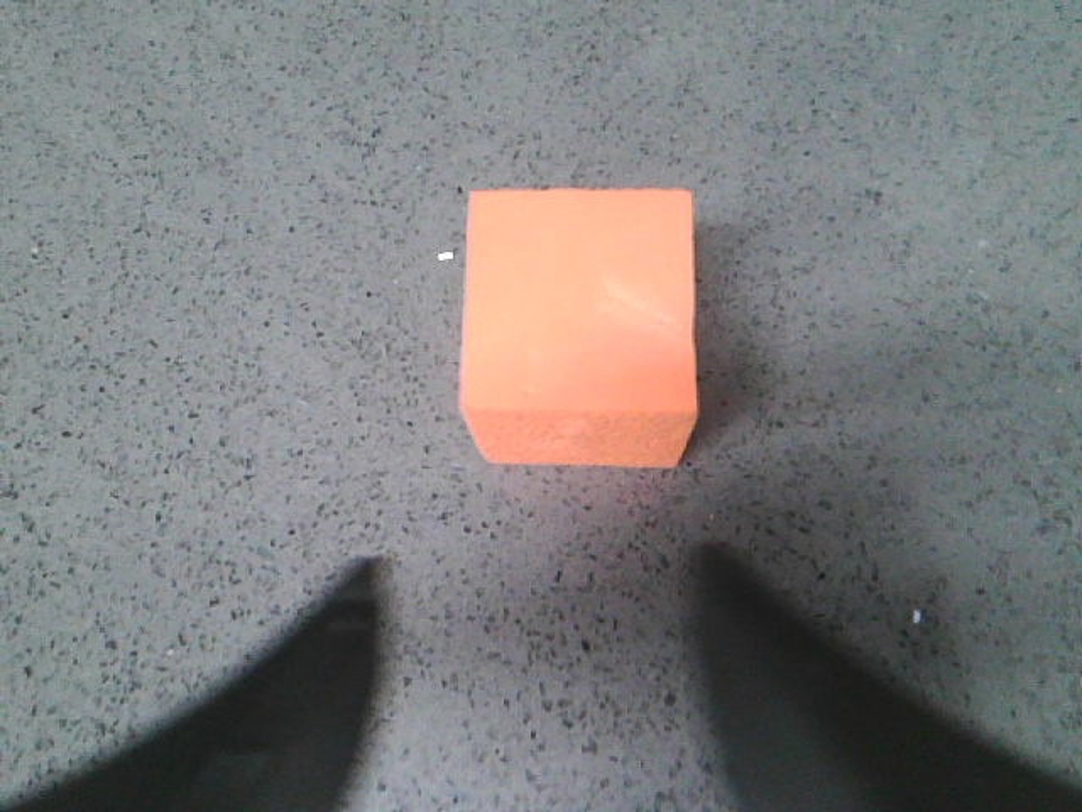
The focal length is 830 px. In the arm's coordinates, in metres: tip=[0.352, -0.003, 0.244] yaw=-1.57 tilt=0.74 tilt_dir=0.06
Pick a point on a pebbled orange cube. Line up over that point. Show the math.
Pebbled orange cube: pixel (580, 274)
Spot straight below the gripper: (585, 669)
Gap right in the picture ≈ 0.004 m
Gap up in the picture ≈ 0.093 m
Picture right, in the arm's axes = (cos(yaw), sin(yaw)) = (cos(-1.57), sin(-1.57)) = (0.001, -1.000)
Picture up, in the arm's axes = (-sin(yaw), cos(yaw)) = (1.000, 0.001)
Move = gap right * picture right + gap up * picture up = 0.004 * (0.001, -1.000) + 0.093 * (1.000, 0.001) = (0.093, -0.004) m
Target = tip + move = (0.352, -0.003) + (0.093, -0.004) = (0.445, -0.007) m
Distance to move = sqrt(0.093^2 + (-0.004)^2) = 0.093 m
Lined up before the move (within 0.02 m)? 0.093 >= 0.02, so no
